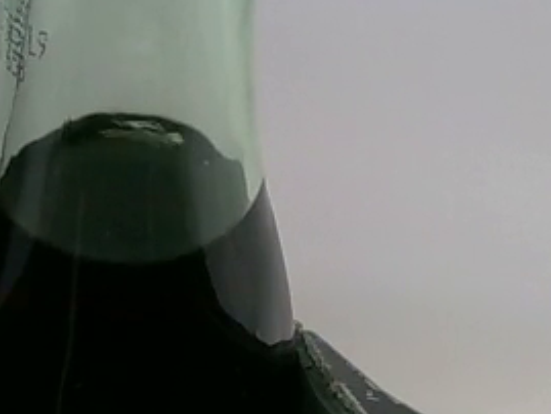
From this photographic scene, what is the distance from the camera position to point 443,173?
355mm

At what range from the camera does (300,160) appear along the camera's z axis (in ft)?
1.152

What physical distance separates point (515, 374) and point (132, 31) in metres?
0.399

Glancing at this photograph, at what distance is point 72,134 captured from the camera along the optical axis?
9.4cm

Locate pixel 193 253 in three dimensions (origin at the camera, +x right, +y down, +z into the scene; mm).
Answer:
(-11, 6, 103)

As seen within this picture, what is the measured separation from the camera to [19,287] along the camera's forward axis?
0.102 m

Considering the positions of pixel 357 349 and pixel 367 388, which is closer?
pixel 367 388

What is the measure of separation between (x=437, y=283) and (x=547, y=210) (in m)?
0.063

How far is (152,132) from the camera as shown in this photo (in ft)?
0.312

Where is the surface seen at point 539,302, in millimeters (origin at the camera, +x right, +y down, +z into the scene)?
(126, 47, 407)

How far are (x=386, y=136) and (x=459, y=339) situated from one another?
0.139 m

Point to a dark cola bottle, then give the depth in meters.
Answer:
[119, 265], 0.100 meters

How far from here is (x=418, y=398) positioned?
0.465 m

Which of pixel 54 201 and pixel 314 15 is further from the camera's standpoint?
pixel 314 15

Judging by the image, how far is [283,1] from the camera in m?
0.303

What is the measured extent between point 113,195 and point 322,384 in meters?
0.043

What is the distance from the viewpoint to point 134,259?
10.0cm
